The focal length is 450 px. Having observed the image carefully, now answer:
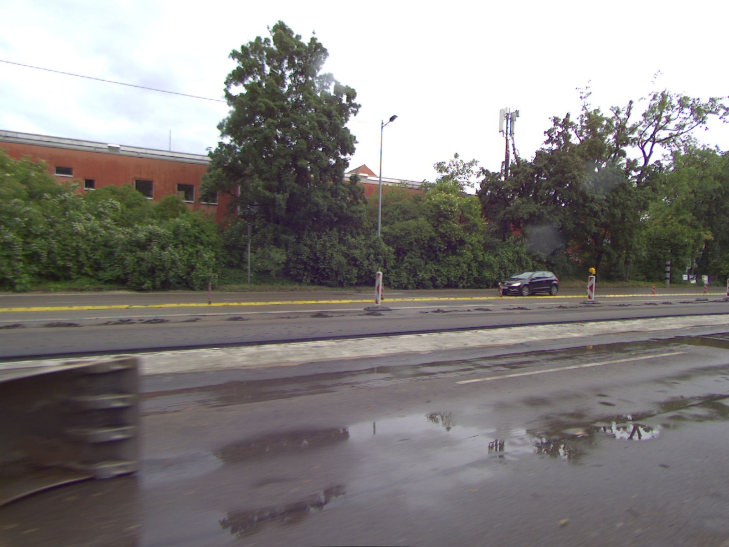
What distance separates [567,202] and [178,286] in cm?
3340

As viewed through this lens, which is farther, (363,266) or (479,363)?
(363,266)

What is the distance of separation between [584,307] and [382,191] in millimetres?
17026

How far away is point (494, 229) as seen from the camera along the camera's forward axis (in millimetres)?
33799

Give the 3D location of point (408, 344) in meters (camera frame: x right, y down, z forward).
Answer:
(0.89, 1.39, 9.09)

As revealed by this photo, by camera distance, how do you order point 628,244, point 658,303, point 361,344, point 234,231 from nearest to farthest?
point 361,344 → point 658,303 → point 234,231 → point 628,244

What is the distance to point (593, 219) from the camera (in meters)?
38.3

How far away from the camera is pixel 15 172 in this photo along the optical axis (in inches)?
843

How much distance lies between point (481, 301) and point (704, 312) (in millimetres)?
8216

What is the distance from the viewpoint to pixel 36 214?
19760 millimetres

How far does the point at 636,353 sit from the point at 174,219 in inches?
782

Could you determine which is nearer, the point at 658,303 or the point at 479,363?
the point at 479,363

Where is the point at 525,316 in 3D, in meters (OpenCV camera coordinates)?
(4.84, 1.23, 13.50)

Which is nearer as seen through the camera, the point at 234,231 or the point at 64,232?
the point at 64,232

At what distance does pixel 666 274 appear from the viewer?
150ft

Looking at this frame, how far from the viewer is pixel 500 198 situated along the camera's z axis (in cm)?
3505

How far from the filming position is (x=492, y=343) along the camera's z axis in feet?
30.7

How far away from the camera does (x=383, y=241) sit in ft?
90.6

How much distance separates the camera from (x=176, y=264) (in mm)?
21225

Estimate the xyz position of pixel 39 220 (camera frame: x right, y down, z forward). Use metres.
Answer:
(-14.46, -2.28, 20.06)

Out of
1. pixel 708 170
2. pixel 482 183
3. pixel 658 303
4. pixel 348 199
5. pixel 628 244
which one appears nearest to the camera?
pixel 658 303

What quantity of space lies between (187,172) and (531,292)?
22560 mm

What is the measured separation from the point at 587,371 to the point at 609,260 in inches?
1513
